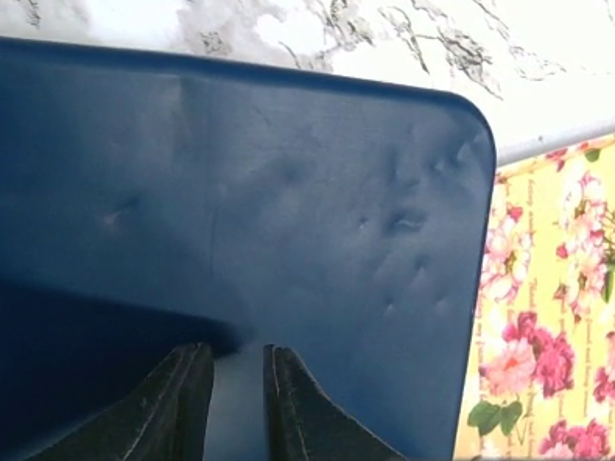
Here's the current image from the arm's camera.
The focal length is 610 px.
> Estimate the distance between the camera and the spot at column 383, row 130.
6.5 inches
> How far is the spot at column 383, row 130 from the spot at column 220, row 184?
1.9 inches
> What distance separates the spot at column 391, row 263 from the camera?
6.8 inches
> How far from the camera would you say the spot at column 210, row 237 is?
5.7 inches
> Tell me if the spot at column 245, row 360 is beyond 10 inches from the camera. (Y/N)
N
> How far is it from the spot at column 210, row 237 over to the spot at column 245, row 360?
1.3 inches
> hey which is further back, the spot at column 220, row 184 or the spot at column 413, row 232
The spot at column 413, row 232
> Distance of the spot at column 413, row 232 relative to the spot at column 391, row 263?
0.4 inches
